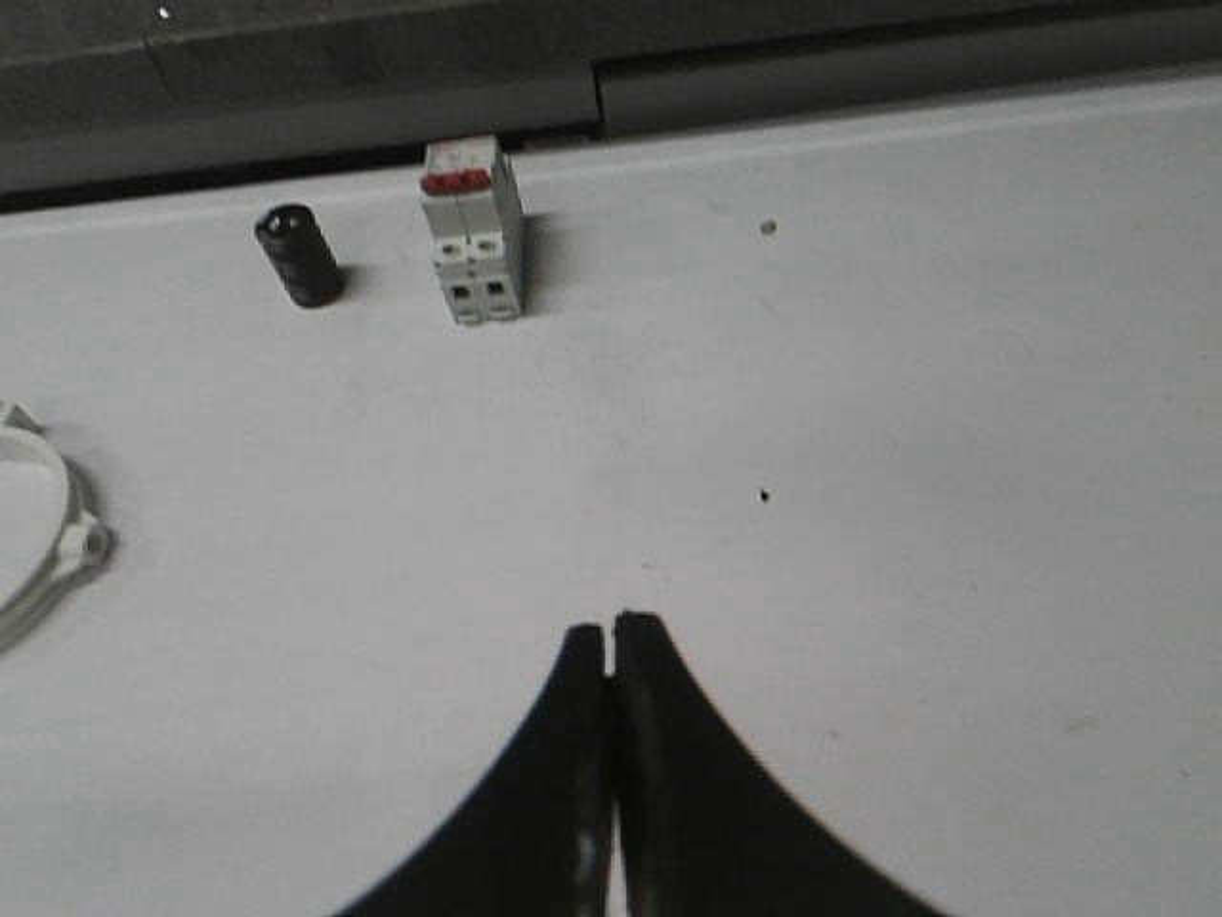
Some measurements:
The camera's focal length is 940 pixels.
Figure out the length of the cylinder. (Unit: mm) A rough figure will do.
~55 millimetres.

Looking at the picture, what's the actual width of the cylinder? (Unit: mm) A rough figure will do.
~30 millimetres.

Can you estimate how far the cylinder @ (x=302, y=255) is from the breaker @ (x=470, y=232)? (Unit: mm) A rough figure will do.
~92 millimetres.

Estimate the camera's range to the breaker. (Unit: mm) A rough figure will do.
~454 millimetres.

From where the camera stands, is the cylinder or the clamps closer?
The clamps.

